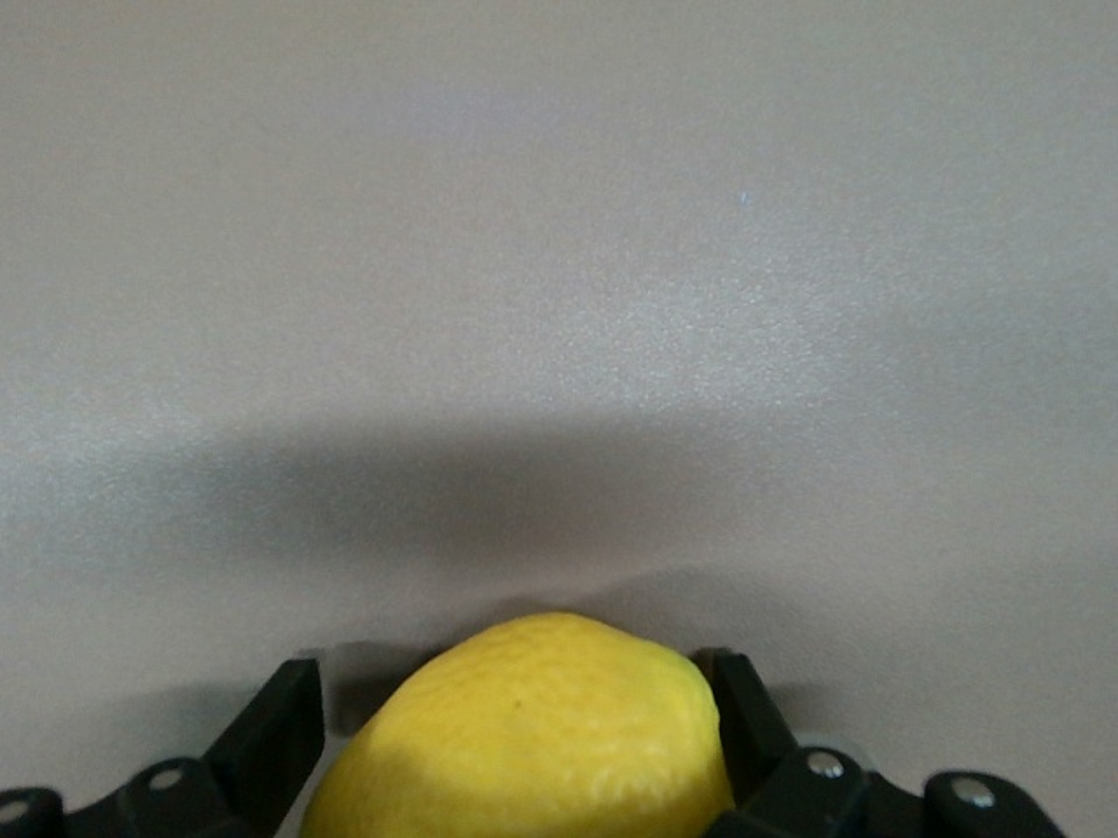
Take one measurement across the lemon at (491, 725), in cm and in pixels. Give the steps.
Actual size ≈ 6.5 cm
Edges: (365, 725), (717, 725)
Size in pixels = 717 − 365 = 352 px
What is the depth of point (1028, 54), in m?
0.14
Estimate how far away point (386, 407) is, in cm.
15.1
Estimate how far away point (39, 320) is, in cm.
15.4
